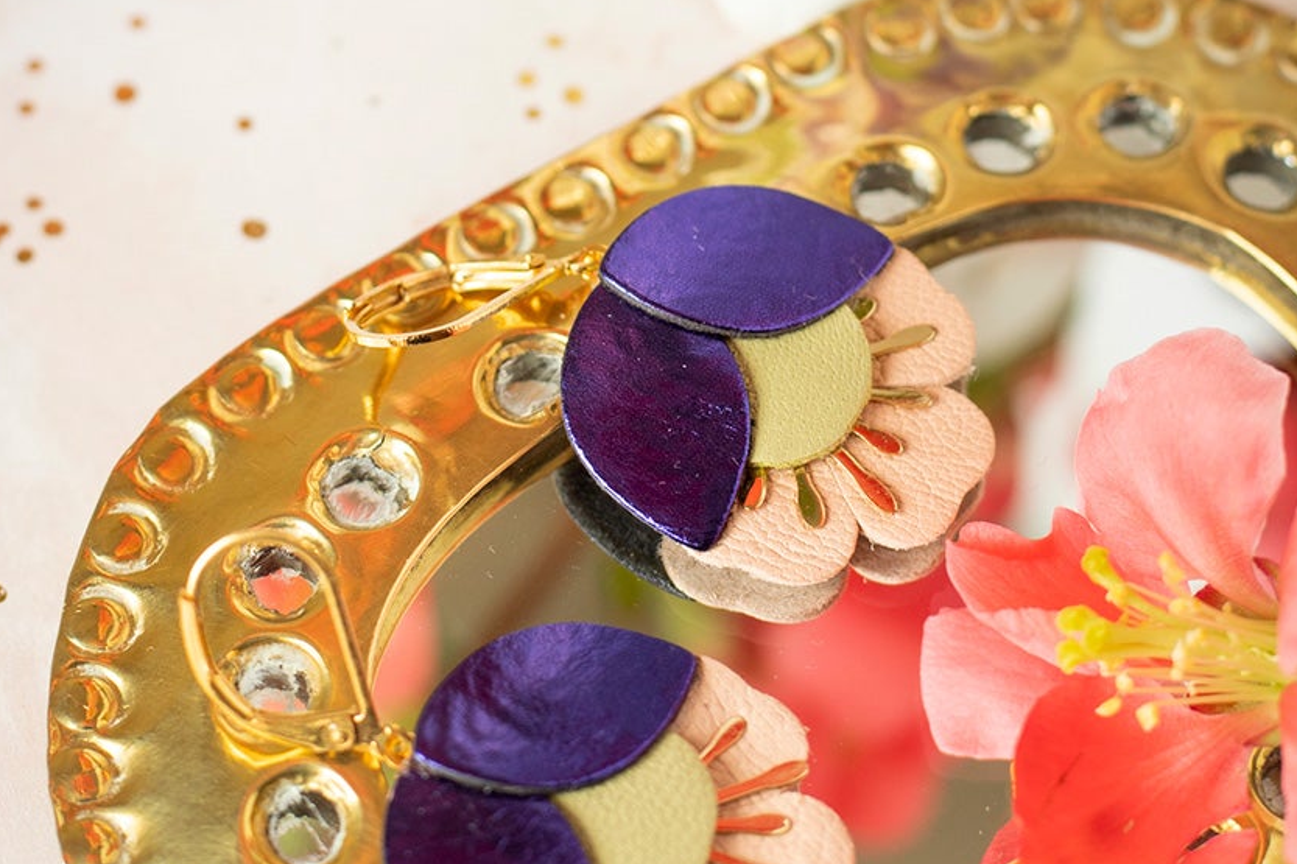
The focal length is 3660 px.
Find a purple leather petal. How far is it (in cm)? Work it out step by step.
Location: (745, 259)
Edges: (604, 265), (892, 251)
Size in the image = sqrt((892 - 604)^2 + (265 - 251)^2) = 288 px
Actual size ≈ 2.3 cm
Depth = focal length * actual size / size in the image = 3660 * 2.3 / 288 = 29.2 cm
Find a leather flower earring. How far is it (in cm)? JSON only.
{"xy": [611, 835], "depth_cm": 27.1}
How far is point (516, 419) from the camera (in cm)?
29.7
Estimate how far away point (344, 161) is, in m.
0.32
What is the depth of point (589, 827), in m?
0.27
